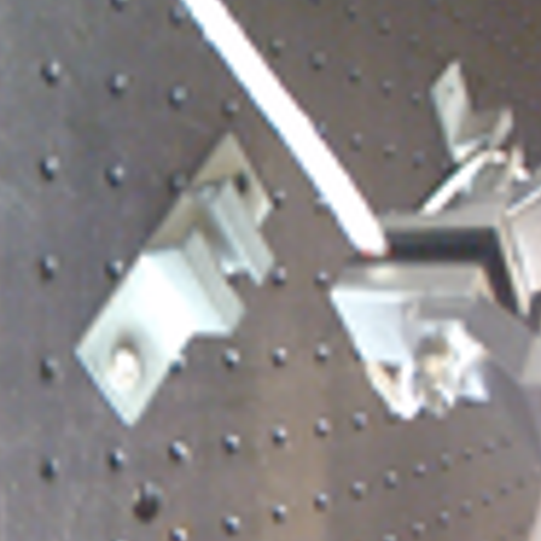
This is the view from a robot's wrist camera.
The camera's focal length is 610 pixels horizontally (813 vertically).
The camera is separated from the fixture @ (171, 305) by eight inches.
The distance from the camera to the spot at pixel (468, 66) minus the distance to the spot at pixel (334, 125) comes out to three inches.
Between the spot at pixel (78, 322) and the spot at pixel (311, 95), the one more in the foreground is the spot at pixel (78, 322).
